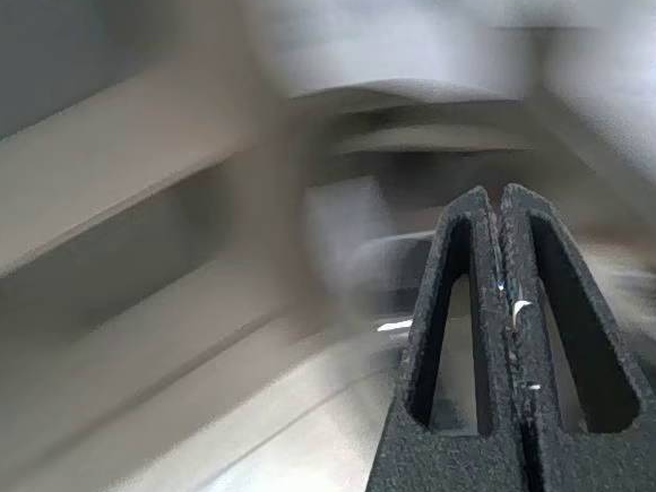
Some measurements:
Tell me the distance from the viewpoint to the spot at pixel [182, 223]. In millimeters, please. A rough figure will do. It's about 951 mm away.
Between the spot at pixel [196, 121] and the spot at pixel [196, 330], how much farther out is the latter? In millimeters, please. A rough figure will do. Around 345 mm deeper.
Estimate depth: the spot at pixel [16, 269]. In millimeters, please. A rough figure will do. It's roughly 655 mm from the lens.
Let me check the distance from the spot at pixel [182, 223] to the spot at pixel [196, 121]. In millimeters, please. A rough figure will do. Just about 269 mm.
does the spot at pixel [222, 213] exceed 700 mm in distance from the camera
(yes/no) Yes
Tell me the distance from the viewpoint to the spot at pixel [258, 360]. In millimeters, please. A rough figure will do. Depth: 1069 mm.
How far away from the viewer does the spot at pixel [146, 309] sit? In millimeters, please. A rough figure will do. It's about 1060 mm away.
